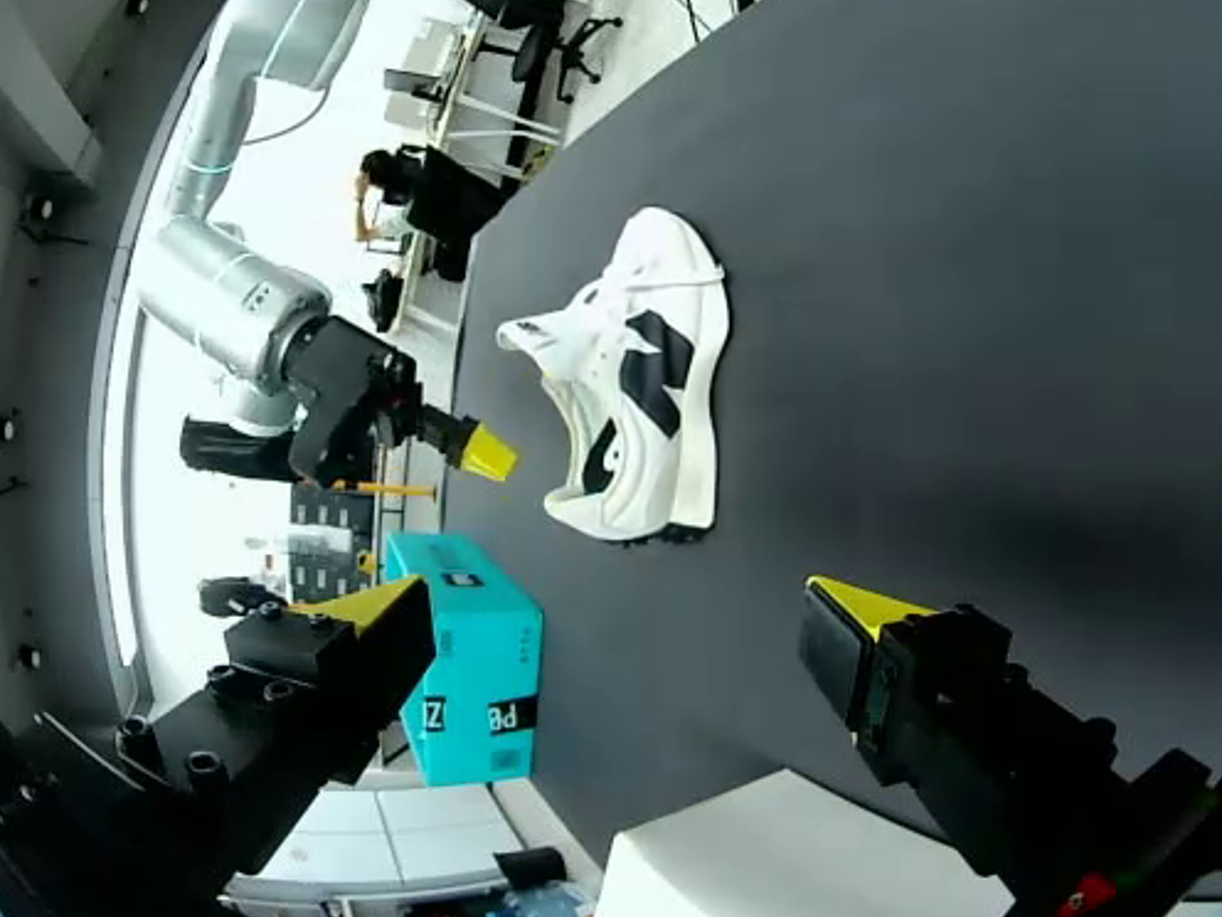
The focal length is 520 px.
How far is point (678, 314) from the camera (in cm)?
39.4
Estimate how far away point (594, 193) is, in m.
0.671
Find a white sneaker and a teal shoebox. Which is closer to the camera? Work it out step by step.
White sneaker: at (627, 358), depth: about 38.1 cm
Teal shoebox: at (466, 716), depth: about 55.9 cm
Depths: 38.1 < 55.9
Closer: white sneaker
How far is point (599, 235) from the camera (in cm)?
63.6
